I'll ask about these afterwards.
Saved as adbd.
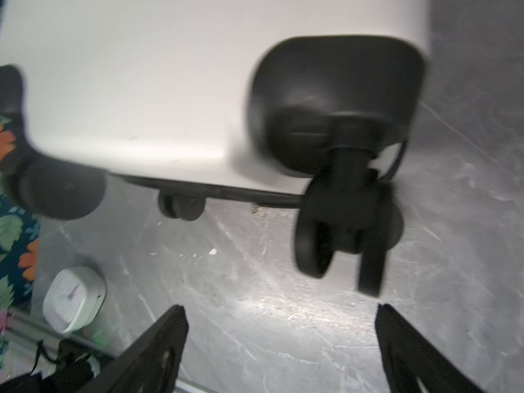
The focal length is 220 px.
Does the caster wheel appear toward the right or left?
Left
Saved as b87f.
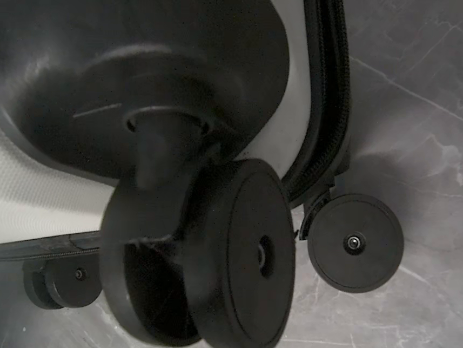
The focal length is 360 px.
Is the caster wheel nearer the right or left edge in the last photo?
Right
